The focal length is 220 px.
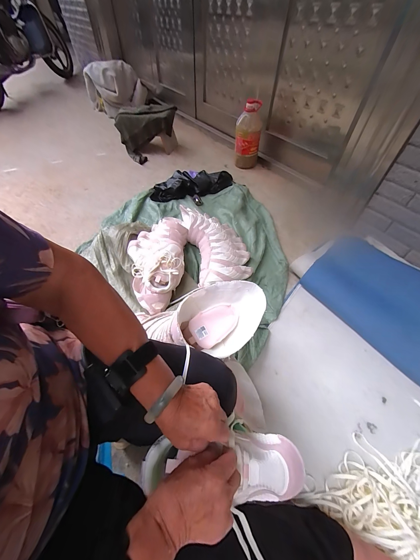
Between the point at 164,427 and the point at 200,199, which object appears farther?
the point at 200,199

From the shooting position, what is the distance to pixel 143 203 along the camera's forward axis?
49.90 inches

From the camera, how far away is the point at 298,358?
0.731m

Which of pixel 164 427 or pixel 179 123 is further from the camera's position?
pixel 179 123

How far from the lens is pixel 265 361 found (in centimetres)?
73.0

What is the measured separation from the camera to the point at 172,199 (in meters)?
1.256

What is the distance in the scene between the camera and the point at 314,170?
1.395 meters

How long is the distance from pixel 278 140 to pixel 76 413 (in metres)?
1.649

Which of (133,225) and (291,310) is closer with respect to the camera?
(291,310)

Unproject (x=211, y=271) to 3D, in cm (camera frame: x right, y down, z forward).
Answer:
(0.7, -3.0, 81.2)

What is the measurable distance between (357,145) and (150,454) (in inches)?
58.81

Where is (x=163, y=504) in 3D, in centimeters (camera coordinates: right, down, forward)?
(-4.9, 23.8, 23.5)

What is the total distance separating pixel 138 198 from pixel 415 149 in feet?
4.018

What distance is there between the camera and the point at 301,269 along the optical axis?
2.848 feet

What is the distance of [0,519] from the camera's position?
20.1 centimetres

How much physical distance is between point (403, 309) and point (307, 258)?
398 millimetres

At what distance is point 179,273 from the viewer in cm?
82.5

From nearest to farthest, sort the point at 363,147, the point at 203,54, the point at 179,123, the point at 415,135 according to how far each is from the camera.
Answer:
the point at 415,135, the point at 363,147, the point at 203,54, the point at 179,123

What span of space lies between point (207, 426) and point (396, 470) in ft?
2.118

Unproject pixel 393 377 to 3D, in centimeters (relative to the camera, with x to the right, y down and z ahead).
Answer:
(59.1, 31.3, 71.6)

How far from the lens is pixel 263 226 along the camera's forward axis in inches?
43.81

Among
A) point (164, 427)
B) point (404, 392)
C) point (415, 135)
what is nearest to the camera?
point (164, 427)

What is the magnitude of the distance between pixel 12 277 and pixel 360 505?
81.2 cm
